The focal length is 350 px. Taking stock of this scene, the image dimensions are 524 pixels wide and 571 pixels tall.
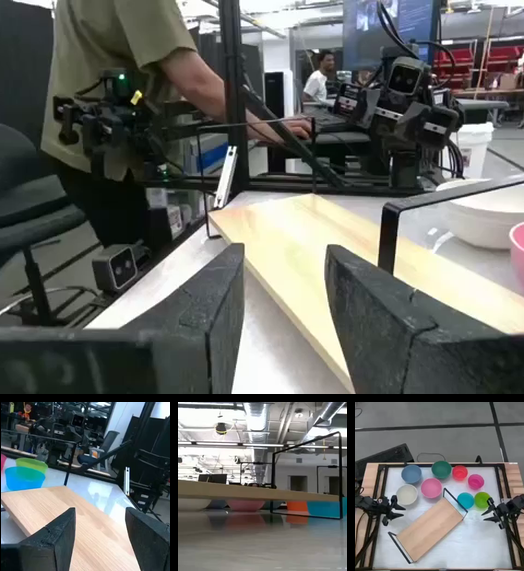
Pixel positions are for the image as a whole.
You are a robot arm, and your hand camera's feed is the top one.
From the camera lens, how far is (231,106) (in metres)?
0.75

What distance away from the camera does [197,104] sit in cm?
75.9

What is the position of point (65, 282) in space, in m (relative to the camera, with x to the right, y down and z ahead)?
(-1.023, 0.442, 1.792)

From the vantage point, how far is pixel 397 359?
0.06 metres

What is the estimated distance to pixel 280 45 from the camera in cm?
372.7

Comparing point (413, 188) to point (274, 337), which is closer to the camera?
point (274, 337)

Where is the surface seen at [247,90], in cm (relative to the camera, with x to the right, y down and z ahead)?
(-3.2, -22.8, 75.6)

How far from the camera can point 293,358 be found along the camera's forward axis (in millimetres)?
313

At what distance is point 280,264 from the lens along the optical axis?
379mm

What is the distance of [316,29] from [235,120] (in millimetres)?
3303

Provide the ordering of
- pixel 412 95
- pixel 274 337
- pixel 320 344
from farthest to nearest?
pixel 412 95 > pixel 274 337 > pixel 320 344

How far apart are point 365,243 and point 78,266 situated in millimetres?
1931

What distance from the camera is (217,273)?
0.08 metres

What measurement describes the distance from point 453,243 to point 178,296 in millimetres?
539

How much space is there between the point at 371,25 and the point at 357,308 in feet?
5.35

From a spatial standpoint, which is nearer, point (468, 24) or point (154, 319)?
point (154, 319)

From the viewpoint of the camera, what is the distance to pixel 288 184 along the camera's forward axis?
0.89 m
